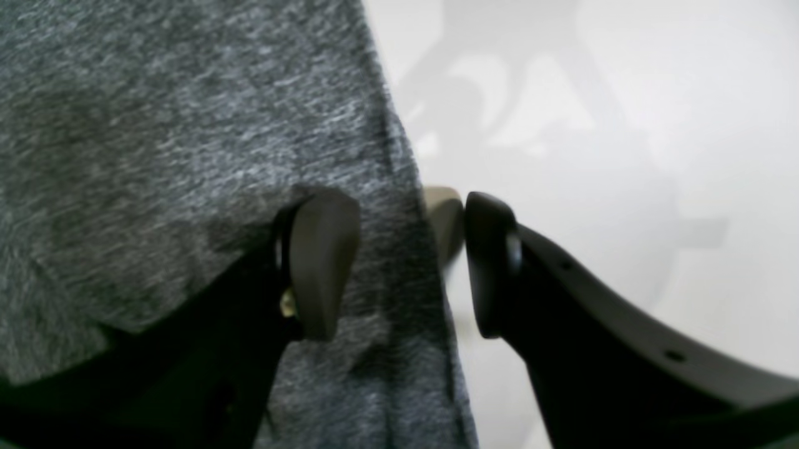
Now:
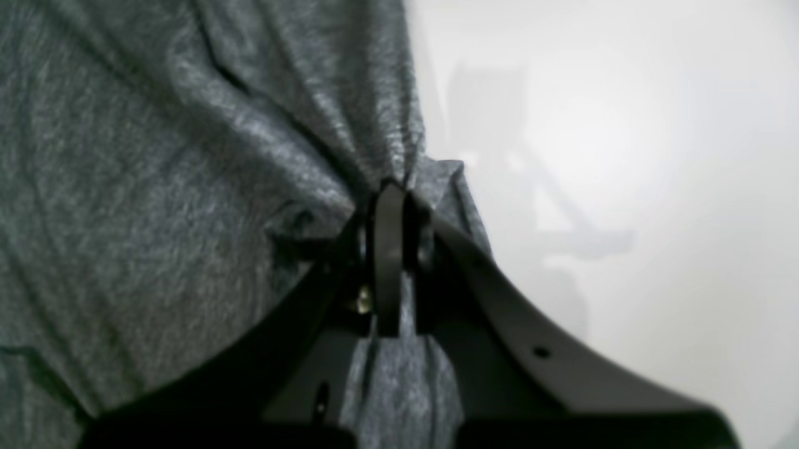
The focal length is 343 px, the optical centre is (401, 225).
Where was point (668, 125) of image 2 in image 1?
[719, 271]
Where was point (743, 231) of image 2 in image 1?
[792, 370]
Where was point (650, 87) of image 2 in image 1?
[700, 231]
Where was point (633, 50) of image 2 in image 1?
[684, 188]
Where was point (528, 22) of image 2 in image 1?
[530, 173]
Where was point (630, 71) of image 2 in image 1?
[675, 215]
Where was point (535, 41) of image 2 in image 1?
[540, 196]
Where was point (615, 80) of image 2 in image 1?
[653, 229]
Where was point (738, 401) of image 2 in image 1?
out of view
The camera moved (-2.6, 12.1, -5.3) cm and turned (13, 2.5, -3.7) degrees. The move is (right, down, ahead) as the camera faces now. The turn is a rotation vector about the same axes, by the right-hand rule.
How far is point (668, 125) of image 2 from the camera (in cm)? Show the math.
Same point in image 1: (719, 271)
Lens distortion: small
Without the rotation = (719, 271) rotated by (-13, -2.5, 3.7) degrees = (705, 372)
Disparity in y = 372 - 125 = 247 px
Pixels from centre = 372 - 225 = 147 px
Depth = (focal length * move down - pixels from centre * move ahead) / disparity = (343 * 12.1 - 147 * (-5.3)) / 247 = (4150.3 - (-779.1)) / 247 = 4929.4 / 247 = 20.0 cm
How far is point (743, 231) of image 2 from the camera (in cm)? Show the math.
Same point in image 1: (792, 370)
Lens distortion: too large to triangulate
Depth ≈ 20.9 cm
